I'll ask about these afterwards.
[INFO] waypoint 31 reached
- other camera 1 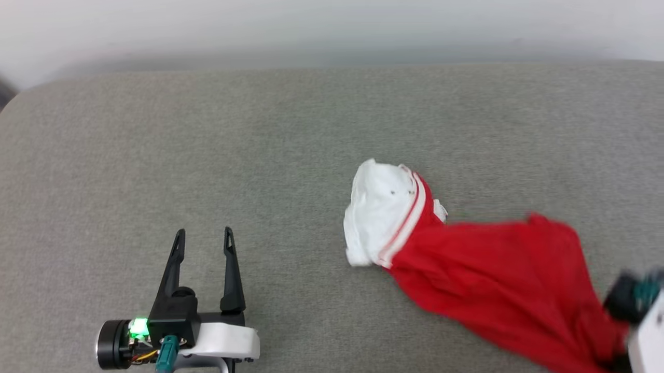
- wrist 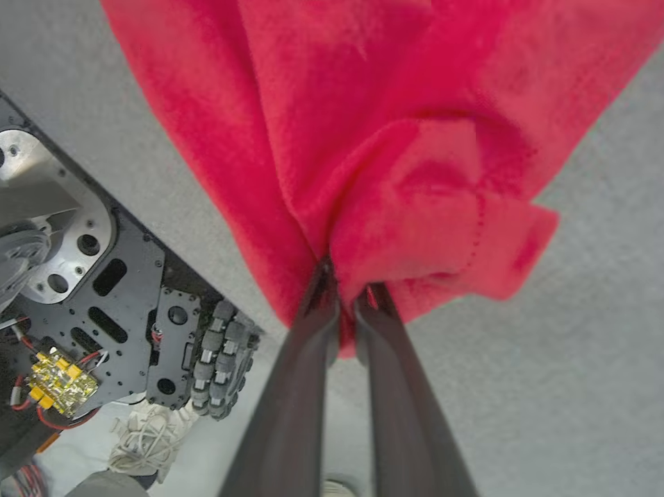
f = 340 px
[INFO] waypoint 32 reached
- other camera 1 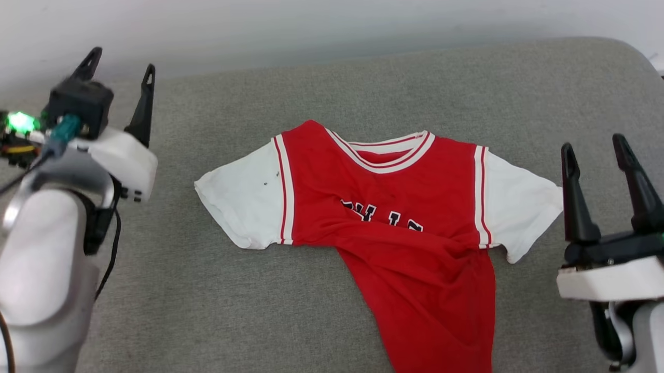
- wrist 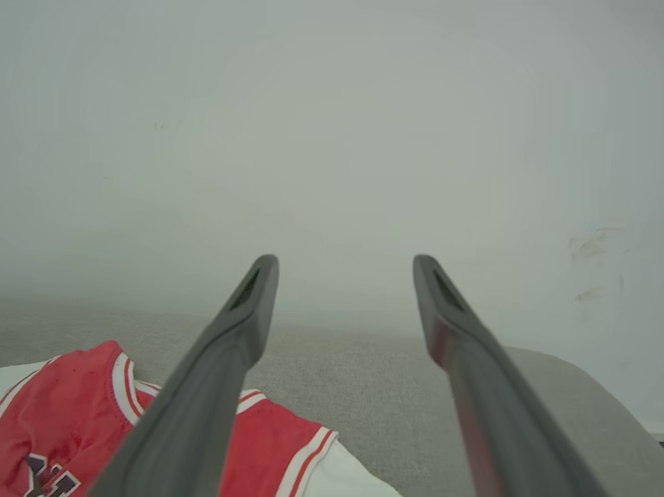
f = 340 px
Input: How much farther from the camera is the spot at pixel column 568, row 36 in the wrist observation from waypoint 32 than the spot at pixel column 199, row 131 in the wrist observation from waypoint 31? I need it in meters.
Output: 0.329m.
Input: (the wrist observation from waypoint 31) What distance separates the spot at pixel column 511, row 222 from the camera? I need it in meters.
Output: 0.126m.
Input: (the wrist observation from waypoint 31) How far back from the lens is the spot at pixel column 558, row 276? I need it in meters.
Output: 0.141m.
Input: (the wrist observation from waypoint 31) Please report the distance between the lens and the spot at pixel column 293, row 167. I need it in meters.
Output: 0.125m.
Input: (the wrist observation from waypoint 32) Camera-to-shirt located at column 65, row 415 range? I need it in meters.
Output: 0.261m.
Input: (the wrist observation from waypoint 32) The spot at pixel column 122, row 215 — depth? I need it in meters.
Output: 0.600m.
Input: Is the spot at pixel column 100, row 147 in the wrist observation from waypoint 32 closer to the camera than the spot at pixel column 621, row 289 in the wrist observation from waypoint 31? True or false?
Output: False.
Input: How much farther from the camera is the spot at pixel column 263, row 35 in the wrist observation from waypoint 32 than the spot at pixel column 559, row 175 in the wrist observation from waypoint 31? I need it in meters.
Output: 0.373m.
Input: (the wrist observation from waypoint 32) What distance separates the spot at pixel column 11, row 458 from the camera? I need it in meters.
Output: 0.220m.
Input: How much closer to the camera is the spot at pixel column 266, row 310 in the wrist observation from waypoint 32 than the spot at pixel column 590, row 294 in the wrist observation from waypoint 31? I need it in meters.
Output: 0.049m.
